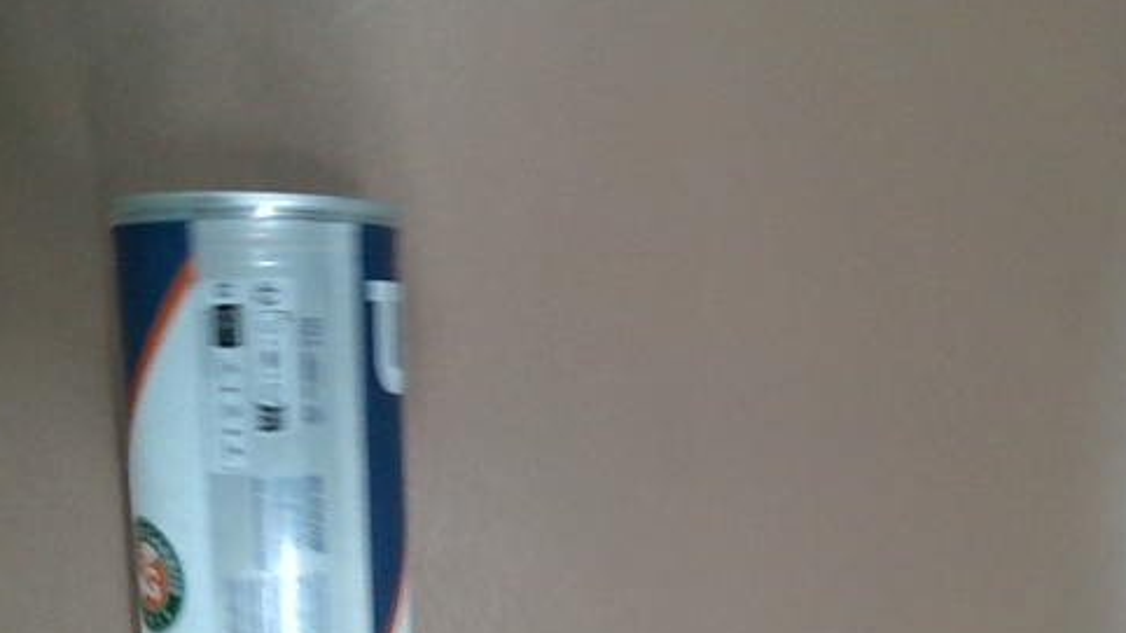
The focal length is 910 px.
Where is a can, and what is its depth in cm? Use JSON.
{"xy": [274, 580], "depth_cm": 22.3}
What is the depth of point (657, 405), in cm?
32.1
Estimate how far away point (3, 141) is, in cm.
25.0
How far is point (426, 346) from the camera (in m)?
0.295
